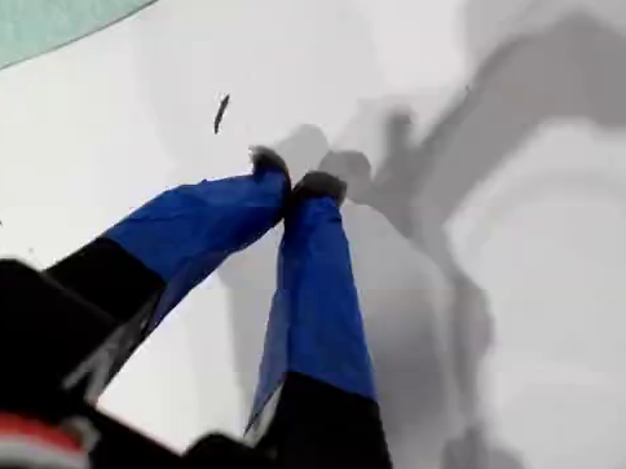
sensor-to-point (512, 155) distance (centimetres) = 16.6
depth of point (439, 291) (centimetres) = 18.2
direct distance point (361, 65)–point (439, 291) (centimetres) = 6.8
